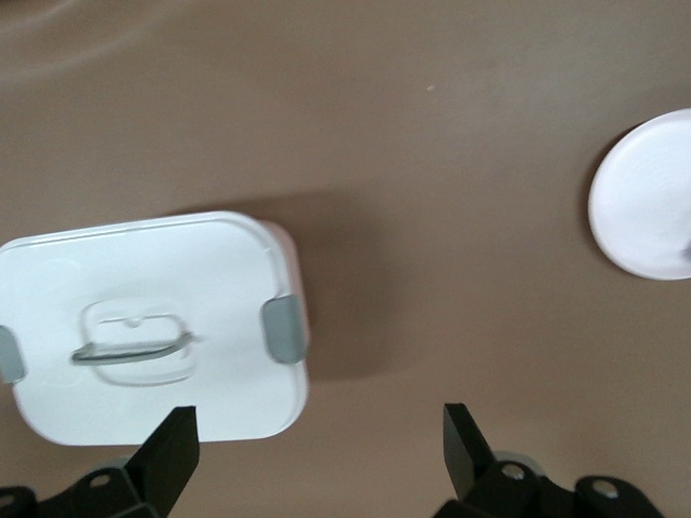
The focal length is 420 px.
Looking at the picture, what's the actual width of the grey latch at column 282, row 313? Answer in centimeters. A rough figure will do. Around 4 centimeters, I'd say.
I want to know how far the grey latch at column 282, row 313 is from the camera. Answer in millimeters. 394 millimeters from the camera.
